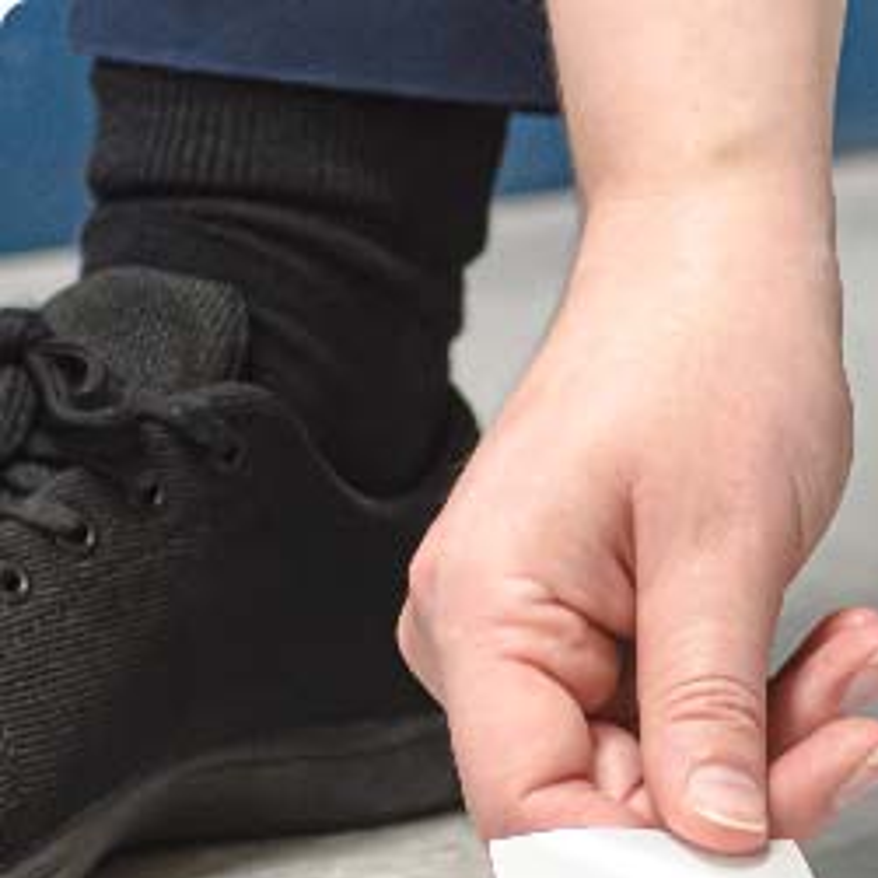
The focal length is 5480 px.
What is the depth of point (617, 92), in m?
0.978
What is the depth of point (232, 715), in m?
1.135
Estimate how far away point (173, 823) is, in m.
1.137
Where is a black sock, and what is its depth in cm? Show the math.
Pixel: (309, 239)
Edges: (99, 64), (449, 369)
Size in pixels = sqrt((449 - 99)^2 + (369 - 64)^2) = 464 px
True size ≈ 10.1 cm
Depth = focal length * true size / size in pixels = 5480 * 10.1 / 464 = 119.3 cm
